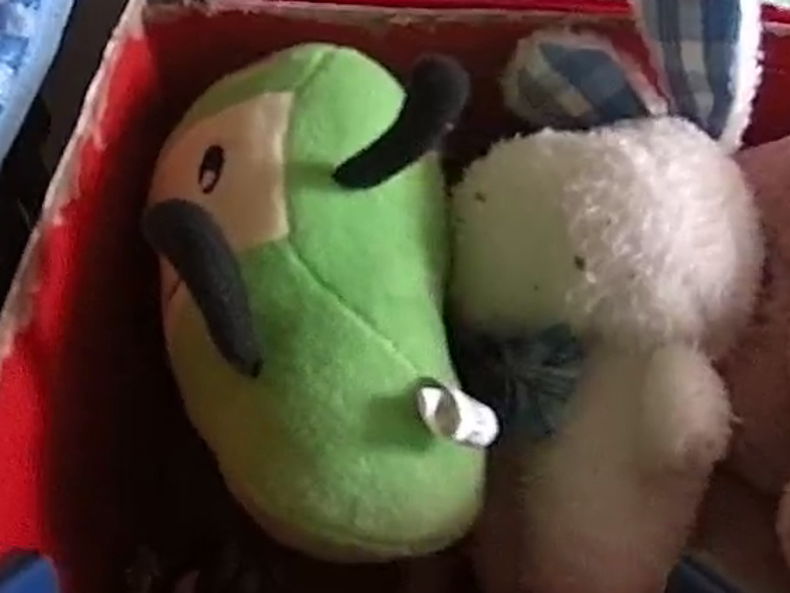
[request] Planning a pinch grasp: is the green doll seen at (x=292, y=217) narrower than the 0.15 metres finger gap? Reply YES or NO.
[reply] YES.
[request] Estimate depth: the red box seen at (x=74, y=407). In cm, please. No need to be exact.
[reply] The red box seen at (x=74, y=407) sits about 23 centimetres away.
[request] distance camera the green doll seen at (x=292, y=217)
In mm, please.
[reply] The green doll seen at (x=292, y=217) sits about 216 millimetres away.
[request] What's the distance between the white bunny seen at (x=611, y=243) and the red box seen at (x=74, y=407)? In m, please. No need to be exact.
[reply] Straight line: 0.12 metres.
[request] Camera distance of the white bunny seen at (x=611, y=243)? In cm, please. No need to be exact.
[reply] That's 21 centimetres.
